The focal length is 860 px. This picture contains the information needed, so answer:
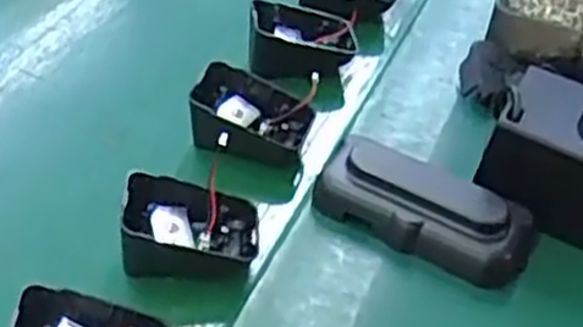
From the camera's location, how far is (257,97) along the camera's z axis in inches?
20.01

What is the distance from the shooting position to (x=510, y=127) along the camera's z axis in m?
0.433

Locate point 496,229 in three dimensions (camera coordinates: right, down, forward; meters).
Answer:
(0.098, 0.032, 0.427)

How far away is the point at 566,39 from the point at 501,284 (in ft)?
0.597

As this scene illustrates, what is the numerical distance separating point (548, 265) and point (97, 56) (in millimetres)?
306

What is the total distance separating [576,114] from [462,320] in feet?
0.394

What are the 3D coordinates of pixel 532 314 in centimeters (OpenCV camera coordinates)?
(11.5, 7.2, 42.9)

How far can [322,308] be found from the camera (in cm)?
41.1

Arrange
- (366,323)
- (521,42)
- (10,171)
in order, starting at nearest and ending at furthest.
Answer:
(366,323) → (10,171) → (521,42)

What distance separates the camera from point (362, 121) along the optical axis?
0.510 m

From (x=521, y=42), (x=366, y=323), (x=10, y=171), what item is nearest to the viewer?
(x=366, y=323)

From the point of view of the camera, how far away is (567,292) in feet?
1.437

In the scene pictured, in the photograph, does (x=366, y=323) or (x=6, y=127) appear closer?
(x=366, y=323)

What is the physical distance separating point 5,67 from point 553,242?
0.349m

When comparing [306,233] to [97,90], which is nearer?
[306,233]

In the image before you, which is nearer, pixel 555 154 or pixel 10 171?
pixel 555 154

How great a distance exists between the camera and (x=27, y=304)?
365 millimetres

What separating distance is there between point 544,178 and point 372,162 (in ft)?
0.280

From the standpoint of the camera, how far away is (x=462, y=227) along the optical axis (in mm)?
427

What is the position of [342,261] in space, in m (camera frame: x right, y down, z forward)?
(0.025, 0.048, 0.430)

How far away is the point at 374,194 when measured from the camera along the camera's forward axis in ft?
1.445

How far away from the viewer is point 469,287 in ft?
1.411

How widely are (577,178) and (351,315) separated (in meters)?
0.130
